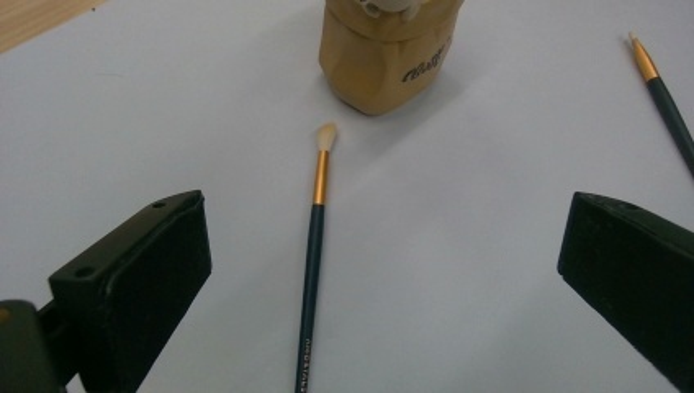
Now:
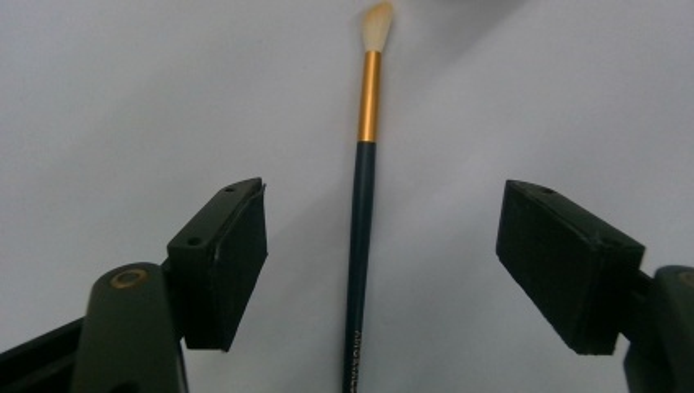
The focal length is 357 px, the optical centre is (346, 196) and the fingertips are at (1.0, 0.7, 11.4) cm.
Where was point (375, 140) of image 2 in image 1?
[325, 204]
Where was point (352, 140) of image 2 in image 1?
[308, 205]
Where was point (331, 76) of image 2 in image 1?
[295, 165]
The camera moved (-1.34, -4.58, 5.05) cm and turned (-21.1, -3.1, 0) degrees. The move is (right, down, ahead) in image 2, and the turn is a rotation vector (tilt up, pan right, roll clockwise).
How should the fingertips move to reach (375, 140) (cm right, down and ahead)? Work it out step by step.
Match in image 1: (325, 204)
Lens distortion: small
With the camera's turn undone = (325, 204) rotated by (21.1, 3.1, 0) degrees = (344, 67)
Parallax in y = 67 − 140 = -73 px
Pixels from centre = 67 − 196 = -129 px
Depth = (focal length × move down − pixels from centre × move ahead) / parallax = (357 × (-4.58) − (-129) × 5.05) / (-73) = (-1635.06 − (-651.45)) / (-73) = -983.61 / (-73) = 13.5 cm
Right of the camera = (x − centre x) × depth / focal length = (375 − 346) × 13.5 / 357 = 1.1 cm
Down from the camera = (y − centre y) × depth / focal length = (140 − 196) × 13.5 / 357 = -2.1 cm
From the fingertips = (right, down, depth) − fingertips = (1.1, -2.1, 13.5) − (1.0, 0.7, 11.4) = (0.1, -2.8, 2.1) cm
Between the fingers? no
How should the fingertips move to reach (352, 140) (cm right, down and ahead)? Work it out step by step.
Match in image 1: (308, 205)
Lens distortion: small
With the camera's turn undone = (308, 205) rotated by (21.1, 3.1, 0) degrees = (326, 69)
Parallax in y = 69 − 140 = -71 px
Pixels from centre = 69 − 196 = -127 px
Depth = (focal length × move down − pixels from centre × move ahead) / parallax = (357 × (-4.58) − (-127) × 5.05) / (-71) = (-1635.06 − (-641.35)) / (-71) = -993.71 / (-71) = 14.0 cm
Right of the camera = (x − centre x) × depth / focal length = (352 − 346) × 14.0 / 357 = 0.2 cm
Down from the camera = (y − centre y) × depth / focal length = (140 − 196) × 14.0 / 357 = -2.2 cm
From the fingertips = (right, down, depth) − fingertips = (0.2, -2.2, 14.0) − (1.0, 0.7, 11.4) = (-0.8, -2.9, 2.6) cm
Between the fingers? no
